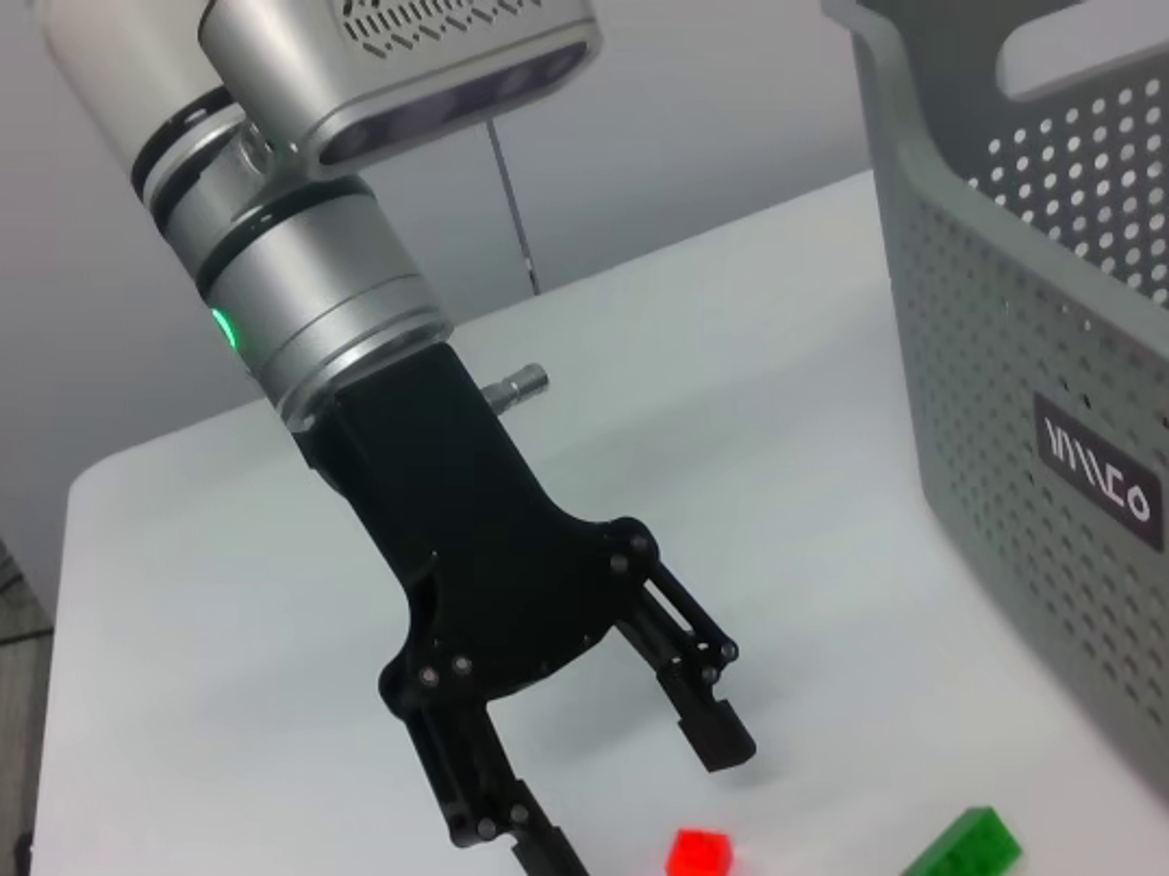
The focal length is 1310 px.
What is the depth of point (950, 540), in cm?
48.1
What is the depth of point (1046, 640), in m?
0.402
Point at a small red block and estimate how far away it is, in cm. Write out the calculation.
Position in the image: (696, 864)
Opposite edges: (668, 858), (729, 865)
Span in pixels = √((729 − 668)² + (865 − 858)²) = 61 px
True span ≈ 1.8 cm
Depth = focal length × true span / span in pixels = 1310 × 1.8 / 61 = 38.7 cm
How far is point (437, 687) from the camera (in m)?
0.342
